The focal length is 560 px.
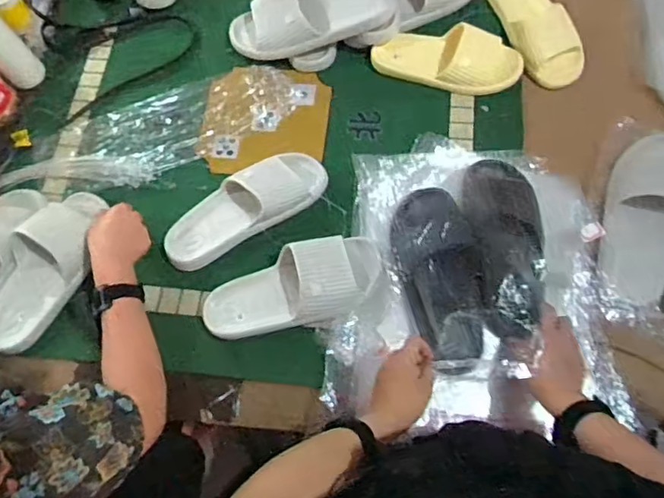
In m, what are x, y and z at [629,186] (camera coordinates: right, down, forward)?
(0.430, -0.091, 0.815)

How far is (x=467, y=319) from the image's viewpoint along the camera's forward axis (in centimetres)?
72.1

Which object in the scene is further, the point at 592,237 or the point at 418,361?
the point at 592,237

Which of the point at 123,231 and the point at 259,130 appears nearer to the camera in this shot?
the point at 123,231

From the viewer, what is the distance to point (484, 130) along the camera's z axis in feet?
2.929

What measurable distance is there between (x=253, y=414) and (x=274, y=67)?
1.836 ft

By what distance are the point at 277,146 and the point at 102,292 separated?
349 mm

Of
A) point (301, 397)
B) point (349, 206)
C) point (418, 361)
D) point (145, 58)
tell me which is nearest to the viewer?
point (418, 361)

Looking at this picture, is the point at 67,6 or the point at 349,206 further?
the point at 67,6

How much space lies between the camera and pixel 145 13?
39.89 inches

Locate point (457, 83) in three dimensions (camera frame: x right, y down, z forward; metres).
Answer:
(0.199, -0.262, 0.891)

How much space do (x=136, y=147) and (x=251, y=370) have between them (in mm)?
414

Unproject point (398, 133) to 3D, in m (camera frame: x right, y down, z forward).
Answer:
(0.106, -0.184, 0.903)

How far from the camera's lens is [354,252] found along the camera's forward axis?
32.21 inches

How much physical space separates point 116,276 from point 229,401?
22.8 cm

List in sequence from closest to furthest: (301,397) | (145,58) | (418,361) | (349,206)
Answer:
1. (418,361)
2. (301,397)
3. (349,206)
4. (145,58)

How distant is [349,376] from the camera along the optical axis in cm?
75.1

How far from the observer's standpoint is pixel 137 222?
0.813m

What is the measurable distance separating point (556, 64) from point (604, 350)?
44.8 cm

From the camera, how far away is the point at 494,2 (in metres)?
0.952

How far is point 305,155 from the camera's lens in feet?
2.896

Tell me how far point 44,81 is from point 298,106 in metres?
0.439

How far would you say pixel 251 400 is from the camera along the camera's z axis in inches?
30.35
